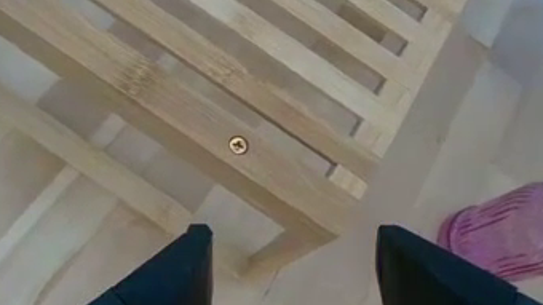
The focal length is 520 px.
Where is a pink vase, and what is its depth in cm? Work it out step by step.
Pixel: (523, 235)
Edges: (523, 187), (541, 274)
Size in the image = √((541 - 523)² + (274 - 187)²) = 89 px
True size ≈ 5.9 cm
Depth = focal length · true size / size in the image = 520 · 5.9 / 89 = 34.5 cm
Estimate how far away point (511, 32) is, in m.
0.52
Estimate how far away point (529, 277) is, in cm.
35.4
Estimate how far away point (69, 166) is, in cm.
36.8
